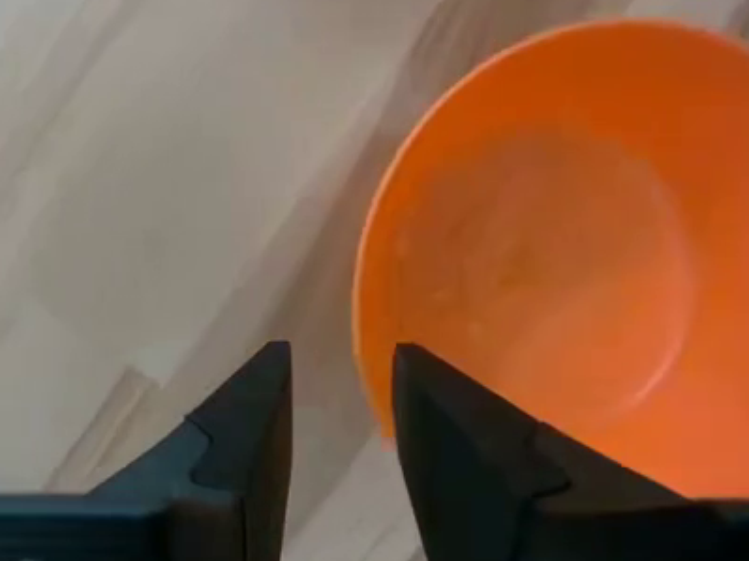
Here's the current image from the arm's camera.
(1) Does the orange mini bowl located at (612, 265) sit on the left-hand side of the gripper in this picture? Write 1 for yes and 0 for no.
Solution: 0
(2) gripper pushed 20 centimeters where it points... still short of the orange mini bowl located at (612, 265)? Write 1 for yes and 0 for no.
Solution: 0
